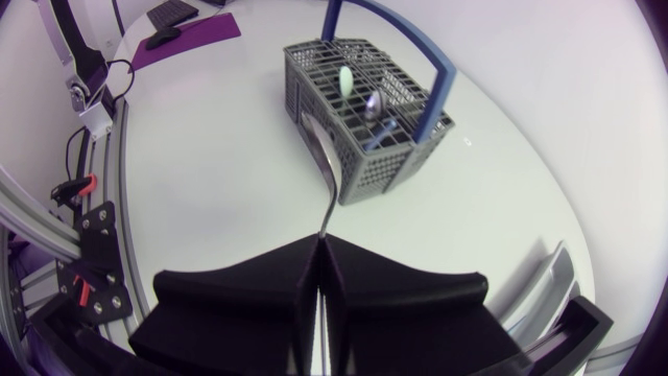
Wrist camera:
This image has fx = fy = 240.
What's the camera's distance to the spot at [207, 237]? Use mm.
270 millimeters
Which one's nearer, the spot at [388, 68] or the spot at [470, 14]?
the spot at [388, 68]
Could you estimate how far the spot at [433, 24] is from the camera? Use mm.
608 millimeters
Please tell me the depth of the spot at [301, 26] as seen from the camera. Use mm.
606 millimeters
